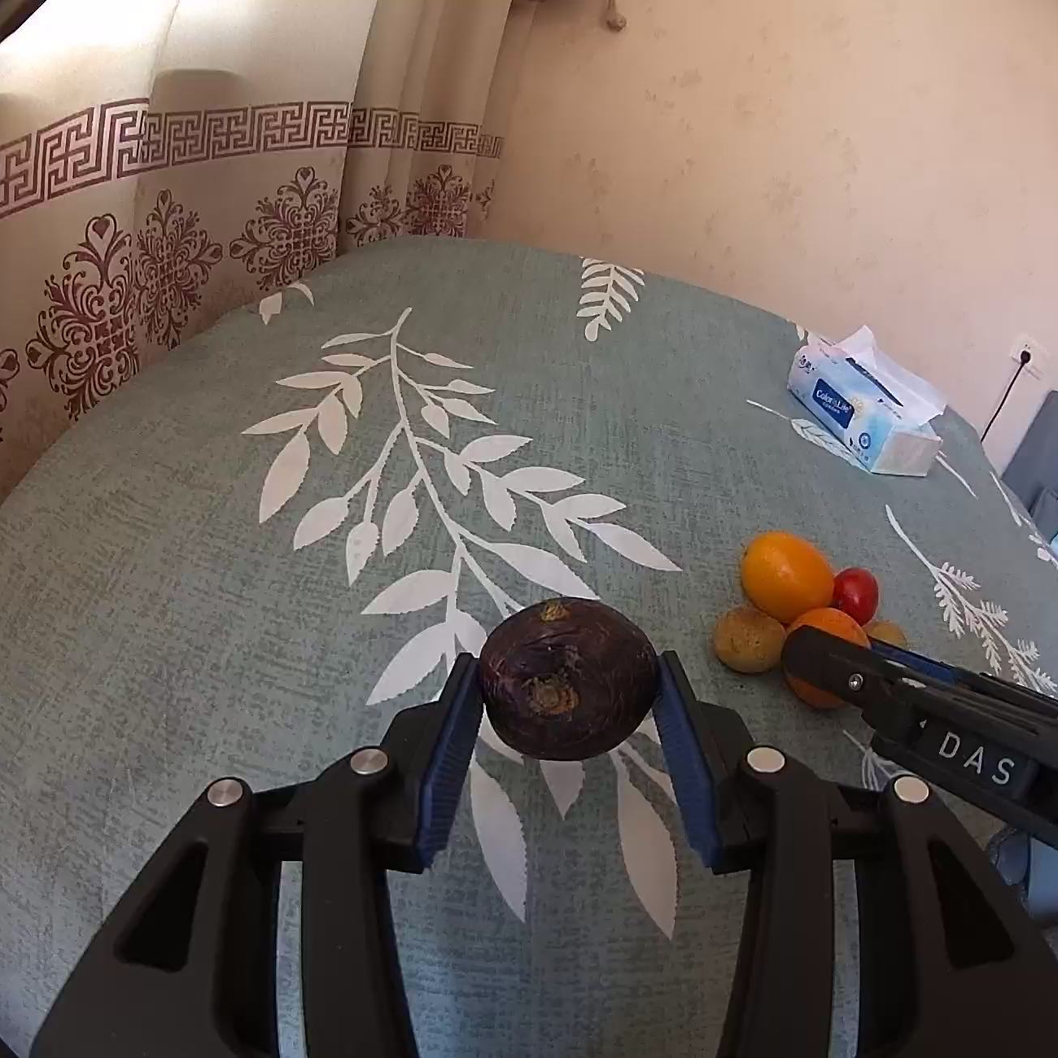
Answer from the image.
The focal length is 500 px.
- With the camera turning leftward, would whatever is at the centre of the current view leave the shot later or earlier than the small brown fruit at 745,637?
A. earlier
B. later
- B. later
- If someone pokes the left side of the dark purple fruit at 570,674 from the camera's perspective, does it slide closer or farther with respect to the small brown fruit at 745,637?
A. closer
B. farther
- A. closer
- If someone denied that the red tomato at 854,585 is nearer the camera than the dark purple fruit at 570,674, would they be right or wrong?
A. wrong
B. right
- B. right
- Making a two-panel strip of the dark purple fruit at 570,674 and the red tomato at 854,585 arranged as they are in the photo, which panel goes on the right, the dark purple fruit at 570,674 or the red tomato at 854,585?
A. the red tomato
B. the dark purple fruit
- A. the red tomato
